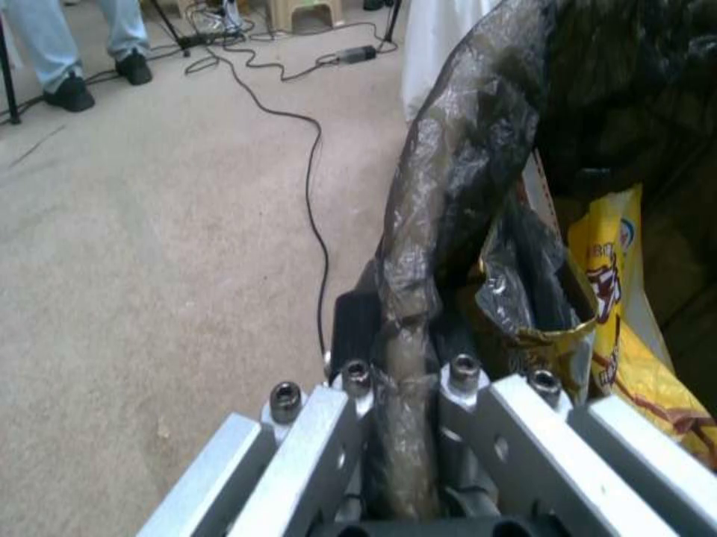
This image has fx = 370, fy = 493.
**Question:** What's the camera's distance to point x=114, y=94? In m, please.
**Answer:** 1.347 m

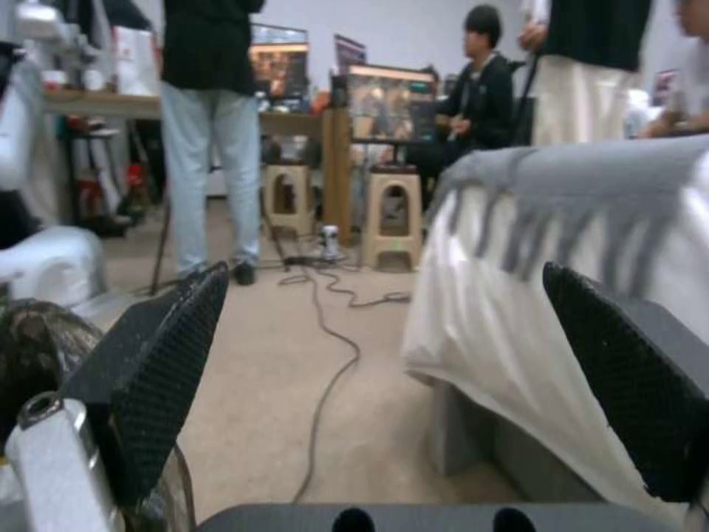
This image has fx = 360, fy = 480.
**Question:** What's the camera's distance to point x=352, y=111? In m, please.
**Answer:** 1.982 m

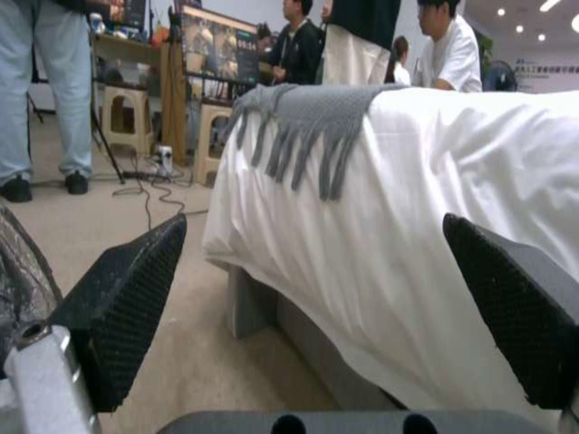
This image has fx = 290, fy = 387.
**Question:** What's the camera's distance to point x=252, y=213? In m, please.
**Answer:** 0.570 m

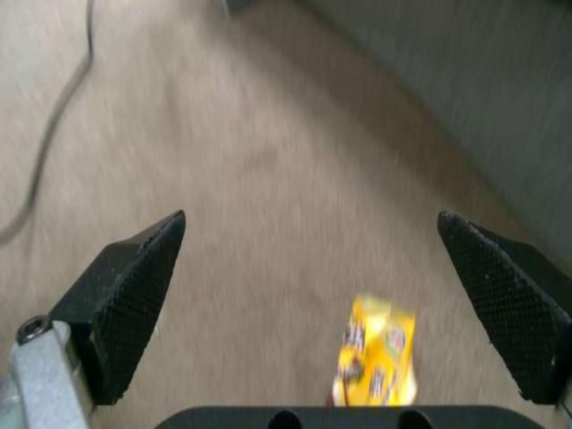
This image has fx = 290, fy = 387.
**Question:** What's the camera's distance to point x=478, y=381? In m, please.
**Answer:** 0.265 m

